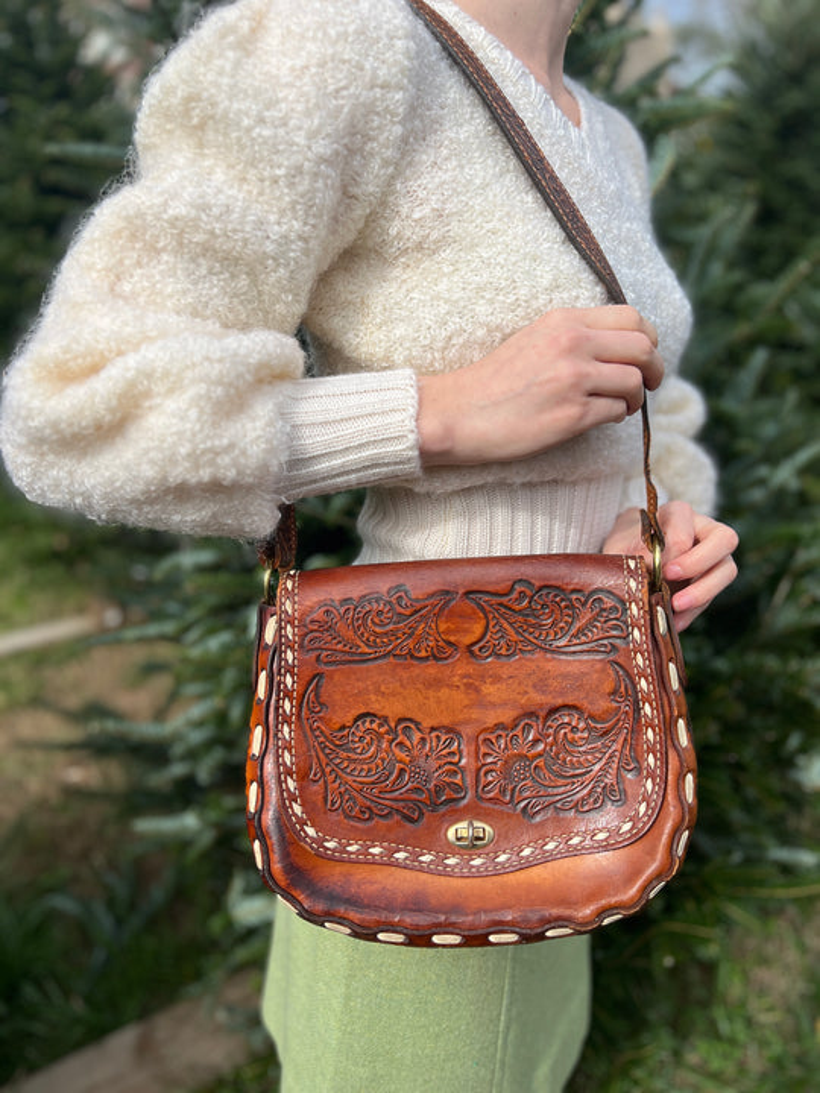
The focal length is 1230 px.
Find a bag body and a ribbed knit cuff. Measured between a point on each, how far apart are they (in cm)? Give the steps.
Bag body: at (469, 749), depth ≈ 66.9 cm
Ribbed knit cuff: at (350, 431), depth ≈ 67.4 cm
Offset across the image ≈ 18.5 cm
Depth offset = 67.4 - 66.9 = 0.5 cm
Total distance = √(offset across the image² + depth offset²) = √(18.5² + 0.5²) = 18.5 cm
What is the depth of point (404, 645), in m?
0.68
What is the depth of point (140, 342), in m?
0.62
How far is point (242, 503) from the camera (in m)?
0.67
